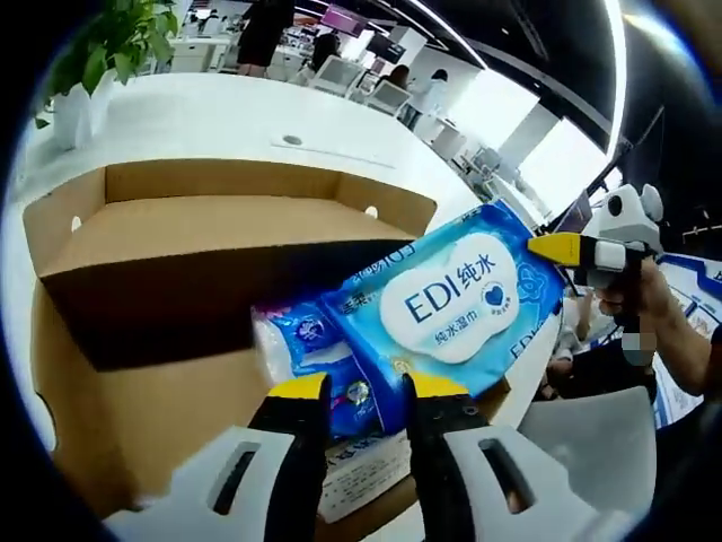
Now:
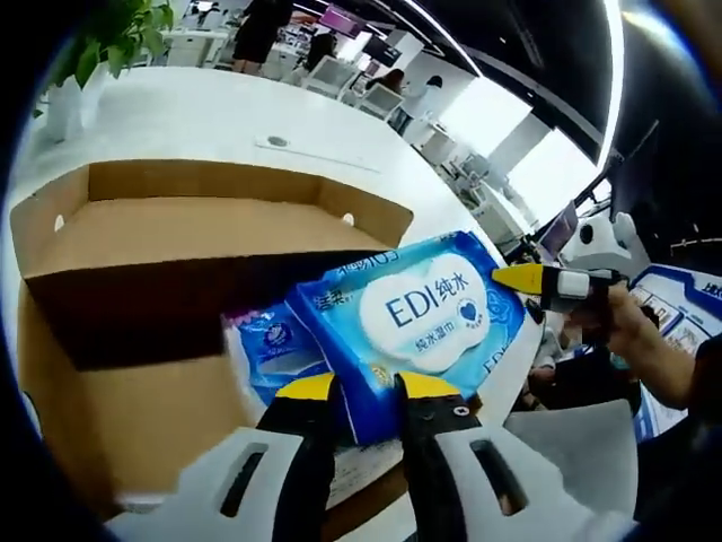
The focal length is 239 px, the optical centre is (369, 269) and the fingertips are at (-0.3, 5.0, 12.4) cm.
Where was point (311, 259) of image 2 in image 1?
[342, 249]
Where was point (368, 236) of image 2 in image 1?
[393, 227]
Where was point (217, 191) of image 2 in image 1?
[235, 189]
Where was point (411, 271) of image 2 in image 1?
[432, 261]
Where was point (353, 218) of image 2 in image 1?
[376, 211]
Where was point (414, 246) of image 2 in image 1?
[438, 231]
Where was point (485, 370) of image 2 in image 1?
[512, 356]
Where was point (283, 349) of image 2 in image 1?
[315, 344]
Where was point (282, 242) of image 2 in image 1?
[307, 233]
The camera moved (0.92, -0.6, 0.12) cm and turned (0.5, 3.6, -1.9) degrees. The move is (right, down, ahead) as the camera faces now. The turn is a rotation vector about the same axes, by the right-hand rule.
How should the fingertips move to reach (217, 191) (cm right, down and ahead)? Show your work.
In image 1: (235, 189)
Lens distortion: too large to triangulate
Depth by eye ≈ 21.0 cm
Right of the camera ≈ -16.5 cm
Down from the camera ≈ -8.5 cm
Offset = (right, down, depth) - fingertips = (-16.5, -8.5, 21.0) - (-0.3, 5.0, 12.4) = (-16.2, -13.5, 8.6) cm
Between the fingers? no
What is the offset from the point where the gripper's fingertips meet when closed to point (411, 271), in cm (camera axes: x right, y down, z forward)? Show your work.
In image 1: (432, 261)
Lens distortion: too large to triangulate
Depth by eye ≈ 16.3 cm
Right of the camera = (x - centre x) · depth / focal length = (411 - 369) · 16.3 / 239 = 2.9 cm
Down from the camera = (y - centre y) · depth / focal length = (271 - 269) · 16.3 / 239 = 0.1 cm
Offset = (right, down, depth) - fingertips = (2.9, 0.1, 16.3) - (-0.3, 5.0, 12.4) = (3.2, -4.9, 3.9) cm
Between the fingers? no
